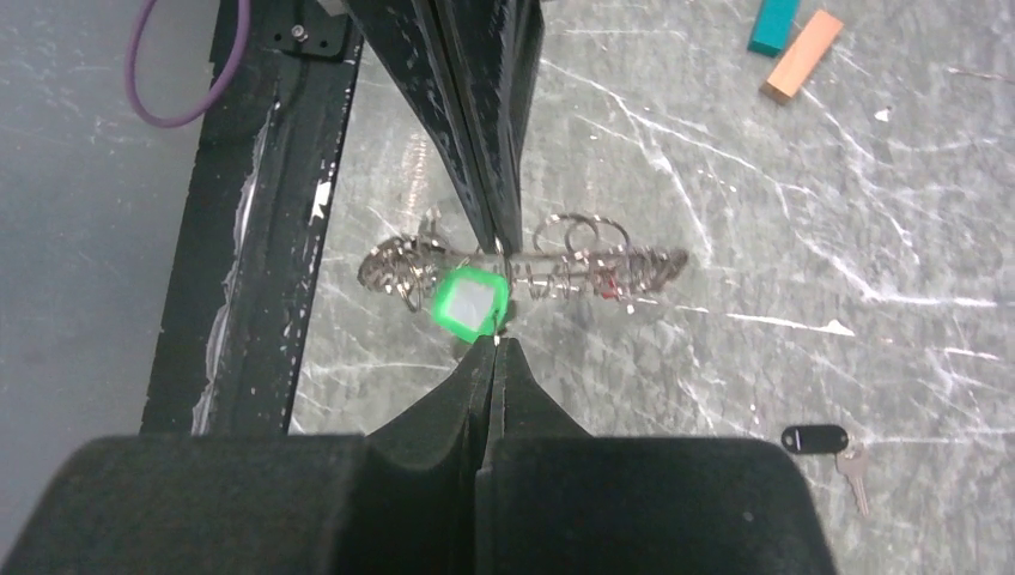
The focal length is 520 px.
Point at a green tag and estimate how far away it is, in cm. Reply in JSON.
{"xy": [474, 290], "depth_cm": 16.3}
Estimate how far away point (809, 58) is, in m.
0.411
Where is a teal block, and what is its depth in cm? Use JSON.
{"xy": [770, 35], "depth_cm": 41.3}
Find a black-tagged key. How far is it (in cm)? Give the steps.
Location: (808, 440)
Edge pixels: (782, 439), (848, 439)
Apparent size = 848 − 782 = 66 px
Real size ≈ 4.9 cm
Depth = focal length × real size ÷ apparent size = 520 × 4.9 ÷ 66 = 38.6 cm
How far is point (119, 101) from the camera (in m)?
0.439
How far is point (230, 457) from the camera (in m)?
0.033
